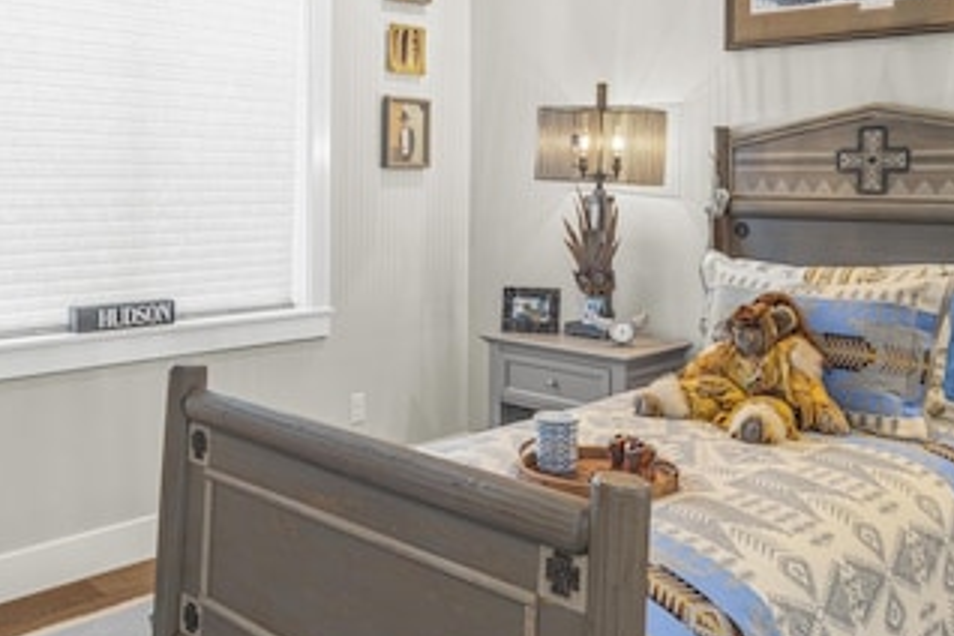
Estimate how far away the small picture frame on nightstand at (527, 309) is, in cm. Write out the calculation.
Edge pixels: (500, 309), (560, 309)
Actual size ≈ 23.1 cm
Apparent size = 560 − 500 = 60 px
Focal length ≈ 1020 px
Distance from the camera = focal length × actual size ÷ apparent size = 1020 × 23.1 ÷ 60 = 392.7 cm
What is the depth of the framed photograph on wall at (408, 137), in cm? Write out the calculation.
Edge pixels: (405, 96), (405, 170)
Actual size ≈ 30.3 cm
Apparent size = 170 − 96 = 74 px
Distance from the camera = focal length × actual size ÷ apparent size = 1020 × 30.3 ÷ 74 = 417.6 cm
